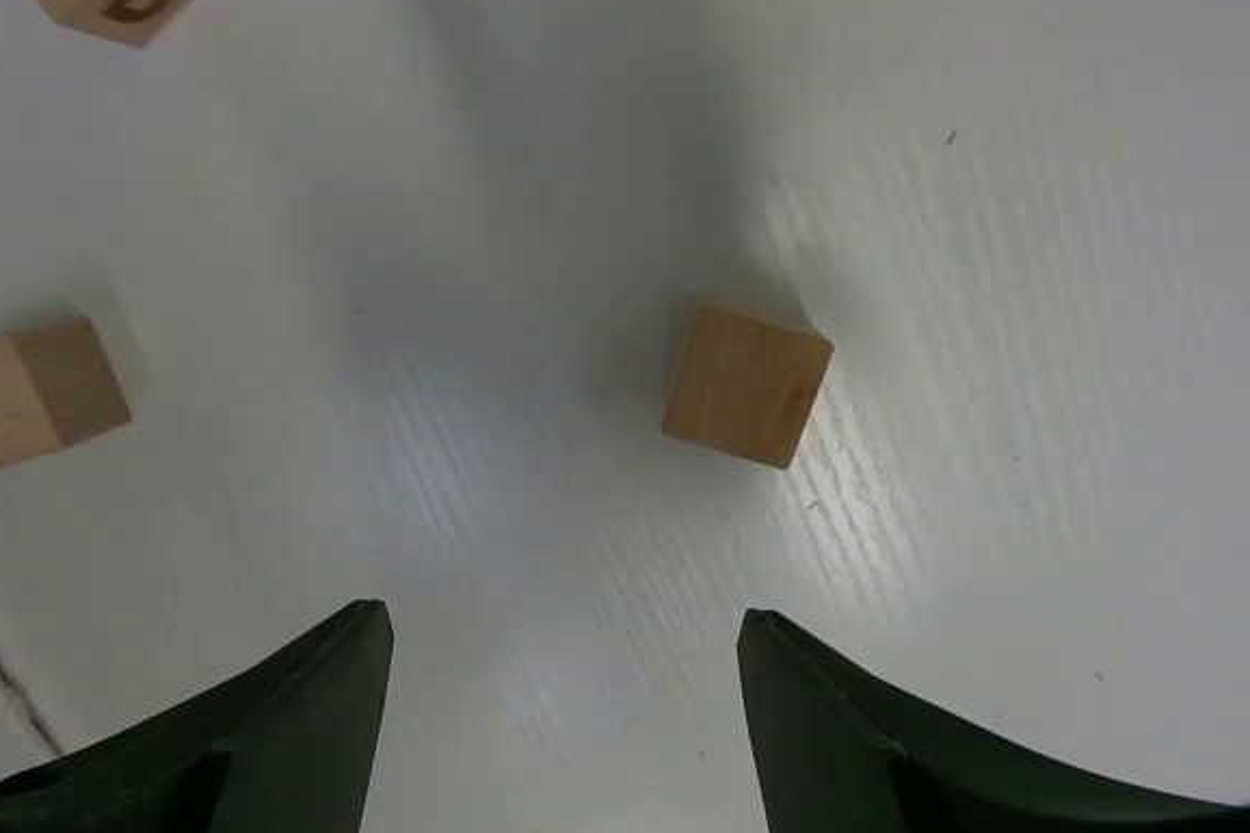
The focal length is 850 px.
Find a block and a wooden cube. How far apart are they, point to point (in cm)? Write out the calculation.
Block: pixel (22, 394), depth ≈ 20.5 cm
Wooden cube: pixel (122, 5), depth ≈ 18.3 cm
Difference in the image plane ≈ 8.9 cm
Depth difference = 20.5 - 18.3 = 2.2 cm
Distance = √(difference in the image plane² + depth difference²) = √(8.9² + 2.2²) = 9.2 cm
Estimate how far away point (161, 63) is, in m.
0.203
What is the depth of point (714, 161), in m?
0.196
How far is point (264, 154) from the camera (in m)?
0.208
